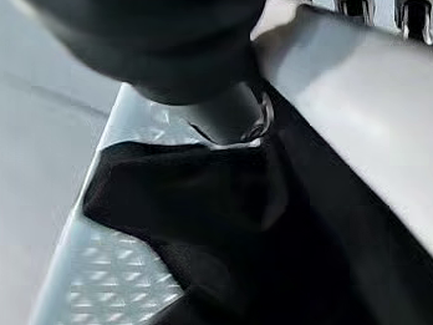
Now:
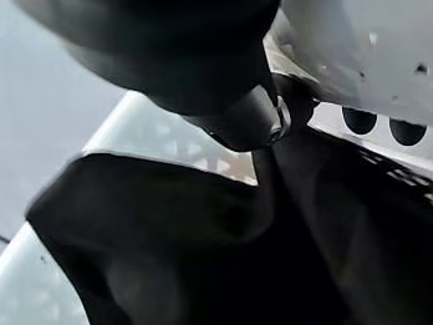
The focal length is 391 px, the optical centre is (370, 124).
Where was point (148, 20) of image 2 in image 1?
on the gripper
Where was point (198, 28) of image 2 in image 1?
on the gripper
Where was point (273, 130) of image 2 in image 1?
on the gripper
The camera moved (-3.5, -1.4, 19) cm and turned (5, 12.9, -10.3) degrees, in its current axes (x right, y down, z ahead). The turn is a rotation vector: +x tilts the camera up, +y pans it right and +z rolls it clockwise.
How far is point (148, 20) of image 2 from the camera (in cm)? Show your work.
Match in image 1: it moves with the camera, so can't triangulate
Depth ≈ 6.7 cm
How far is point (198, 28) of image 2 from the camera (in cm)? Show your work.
Match in image 1: it moves with the camera, so can't triangulate
Depth ≈ 7.1 cm
